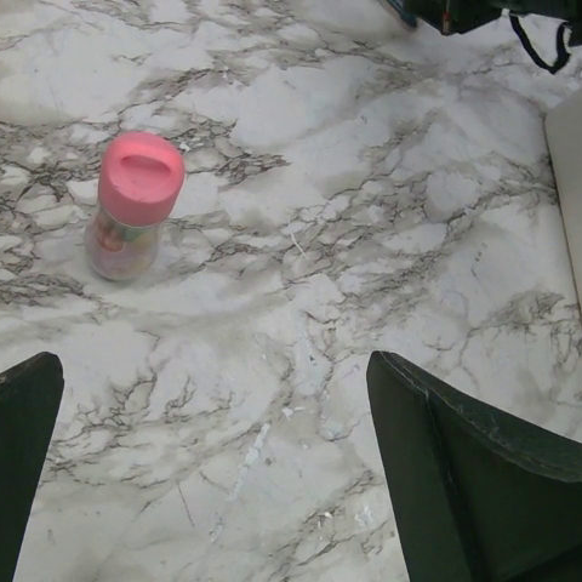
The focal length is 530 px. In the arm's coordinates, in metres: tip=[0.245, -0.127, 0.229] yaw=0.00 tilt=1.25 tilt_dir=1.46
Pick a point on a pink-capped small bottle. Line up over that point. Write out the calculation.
Pink-capped small bottle: at (129, 200)
Going straight down, the gripper lands at: (121, 438)
Gap right in the image ≈ -0.019 m
Gap up in the image ≈ 0.103 m
Image right, in the arm's axes = (cos(yaw), sin(yaw)) = (cos(0.00), sin(0.00)) = (1.000, 0.000)
Image up, in the arm's axes = (-sin(yaw), cos(yaw)) = (0.000, 1.000)
Move = gap right × image right + gap up × image up = -0.019 × (1.000, 0.000) + 0.103 × (0.000, 1.000) = (-0.019, 0.103) m
Goal = tip + move = (0.245, -0.127) + (-0.019, 0.103) = (0.226, -0.024) m
Distance to move = √((-0.019)² + 0.103²) = 0.105 m
Lined up already (within 0.02 m)? 0.105 ≥ 0.02, so no
